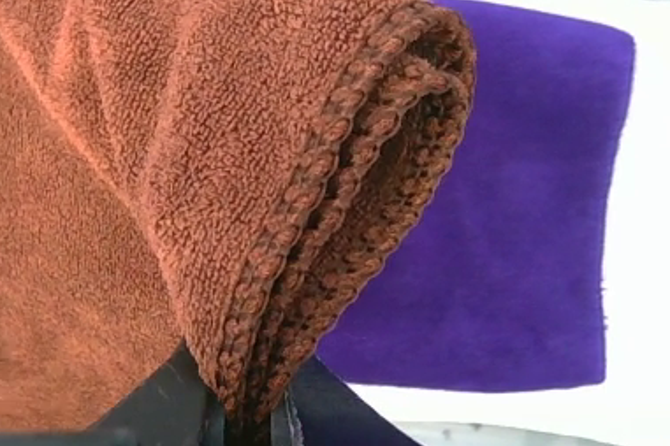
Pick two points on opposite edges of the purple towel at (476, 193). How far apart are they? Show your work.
Real size ≈ 14.5 cm
Edges: (459, 388), (494, 5)
Apparent size = √((494 - 459)² + (388 - 5)²) = 385 px
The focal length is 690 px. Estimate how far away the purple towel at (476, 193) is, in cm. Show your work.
Distance from the camera = focal length · real size / apparent size = 690 · 14.5 / 385 = 26.0 cm
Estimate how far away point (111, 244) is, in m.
0.173
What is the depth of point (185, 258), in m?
0.099
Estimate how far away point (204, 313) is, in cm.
9.6
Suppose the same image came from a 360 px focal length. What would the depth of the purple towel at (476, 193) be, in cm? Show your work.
Distance from the camera = focal length · real size / apparent size = 360 · 14.5 / 385 = 13.6 cm
